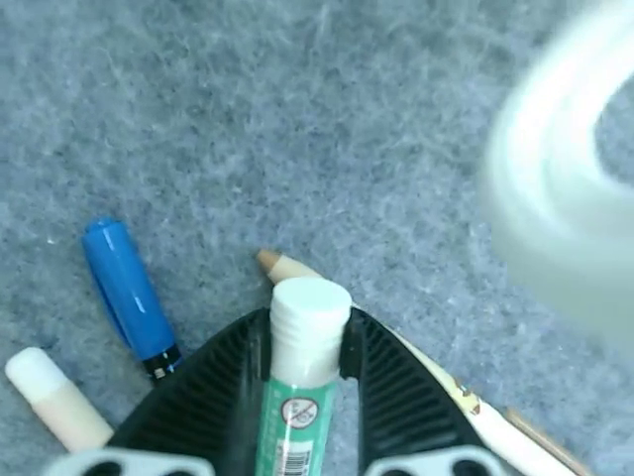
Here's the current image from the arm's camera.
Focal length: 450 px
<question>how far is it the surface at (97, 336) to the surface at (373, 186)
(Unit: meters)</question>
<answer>0.095 metres</answer>
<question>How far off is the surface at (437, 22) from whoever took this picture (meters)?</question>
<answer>0.118 metres</answer>
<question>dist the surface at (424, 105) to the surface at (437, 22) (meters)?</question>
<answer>0.021 metres</answer>
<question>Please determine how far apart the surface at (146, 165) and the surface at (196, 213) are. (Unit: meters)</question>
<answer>0.019 metres</answer>
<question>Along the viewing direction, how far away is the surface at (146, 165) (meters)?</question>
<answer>0.126 metres</answer>
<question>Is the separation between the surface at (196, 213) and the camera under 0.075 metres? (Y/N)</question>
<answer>N</answer>
